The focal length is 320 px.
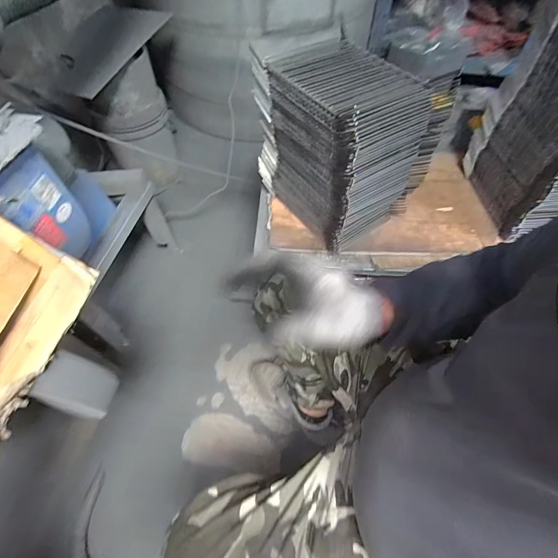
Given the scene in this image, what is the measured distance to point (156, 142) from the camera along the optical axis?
132.9cm

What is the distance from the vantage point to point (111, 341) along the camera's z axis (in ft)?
3.281

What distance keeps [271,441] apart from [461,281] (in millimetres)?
769

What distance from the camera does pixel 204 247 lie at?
1.325 m

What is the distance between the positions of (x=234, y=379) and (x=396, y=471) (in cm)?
77.3

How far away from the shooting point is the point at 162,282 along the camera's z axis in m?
1.192

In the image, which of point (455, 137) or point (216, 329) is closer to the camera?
point (455, 137)

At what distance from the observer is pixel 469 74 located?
1.758 metres

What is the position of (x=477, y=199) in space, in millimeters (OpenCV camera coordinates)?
(510, -206, 804)

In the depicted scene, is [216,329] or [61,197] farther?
[216,329]

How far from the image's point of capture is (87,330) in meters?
0.902

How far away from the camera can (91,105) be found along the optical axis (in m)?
1.114

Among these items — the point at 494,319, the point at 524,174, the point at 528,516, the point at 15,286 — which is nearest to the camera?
the point at 528,516

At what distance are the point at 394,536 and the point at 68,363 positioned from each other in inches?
15.40

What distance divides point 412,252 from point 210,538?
655 mm

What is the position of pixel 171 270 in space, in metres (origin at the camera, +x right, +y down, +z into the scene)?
(-0.418, -0.036, 1.226)

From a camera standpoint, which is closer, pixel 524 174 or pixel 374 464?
pixel 374 464

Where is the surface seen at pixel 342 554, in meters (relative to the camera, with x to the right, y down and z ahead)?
(0.083, 0.358, 0.425)

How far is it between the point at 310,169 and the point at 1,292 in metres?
0.506

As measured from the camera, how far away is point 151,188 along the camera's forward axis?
1057 mm

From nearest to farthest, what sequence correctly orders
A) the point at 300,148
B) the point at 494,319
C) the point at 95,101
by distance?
the point at 494,319 → the point at 300,148 → the point at 95,101

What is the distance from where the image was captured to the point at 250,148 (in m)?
1.623

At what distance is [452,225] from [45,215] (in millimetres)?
882
